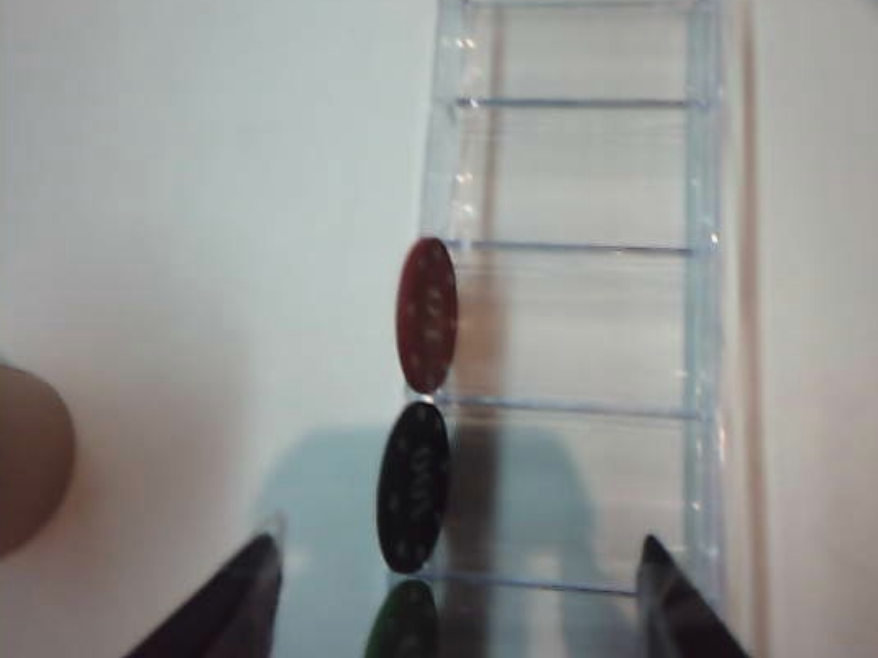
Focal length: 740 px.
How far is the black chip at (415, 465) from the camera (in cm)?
16.3
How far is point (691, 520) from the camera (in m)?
0.19
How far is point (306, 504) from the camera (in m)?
0.20
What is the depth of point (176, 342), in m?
0.21
